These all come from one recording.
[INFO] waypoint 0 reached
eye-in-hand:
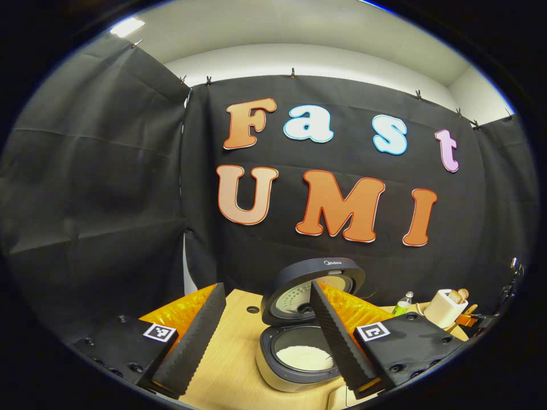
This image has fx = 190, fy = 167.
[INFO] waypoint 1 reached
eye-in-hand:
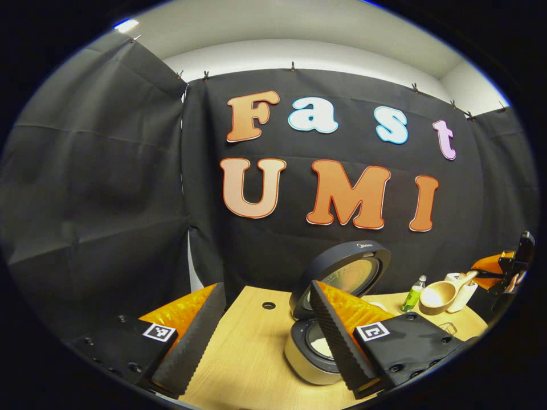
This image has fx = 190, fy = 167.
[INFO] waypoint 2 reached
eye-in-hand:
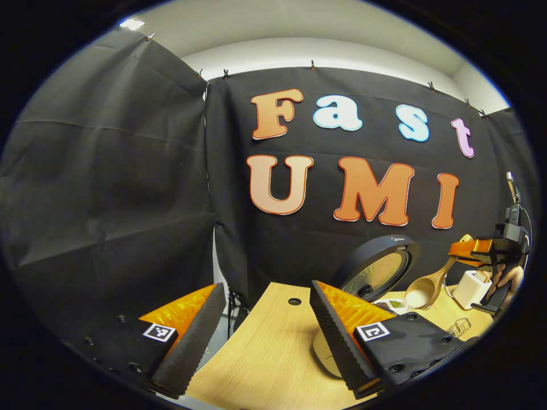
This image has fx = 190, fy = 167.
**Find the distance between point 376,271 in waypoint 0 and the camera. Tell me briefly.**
Maybe 709 mm.

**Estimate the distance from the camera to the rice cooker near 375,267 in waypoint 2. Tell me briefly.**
332 mm, roughly.

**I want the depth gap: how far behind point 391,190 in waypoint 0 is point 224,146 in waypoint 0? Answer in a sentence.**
The gap is 176 mm.

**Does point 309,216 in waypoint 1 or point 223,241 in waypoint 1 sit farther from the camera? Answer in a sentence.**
Point 223,241 in waypoint 1 is the farther one.

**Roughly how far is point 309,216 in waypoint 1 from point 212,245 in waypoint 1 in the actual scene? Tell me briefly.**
Around 583 mm.

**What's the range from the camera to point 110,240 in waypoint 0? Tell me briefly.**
Looks like 475 mm.

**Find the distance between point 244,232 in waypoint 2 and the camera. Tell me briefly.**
About 1020 mm from the camera.

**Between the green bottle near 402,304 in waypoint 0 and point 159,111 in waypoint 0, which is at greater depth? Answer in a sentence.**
Point 159,111 in waypoint 0 is further away.

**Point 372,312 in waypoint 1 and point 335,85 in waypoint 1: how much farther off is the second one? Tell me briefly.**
Just about 633 mm.

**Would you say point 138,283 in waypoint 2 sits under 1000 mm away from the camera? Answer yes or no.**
yes

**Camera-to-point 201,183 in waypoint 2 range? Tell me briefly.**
About 906 mm.

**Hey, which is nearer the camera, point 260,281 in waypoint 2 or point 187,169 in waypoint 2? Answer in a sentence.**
Point 187,169 in waypoint 2 is the nearer one.

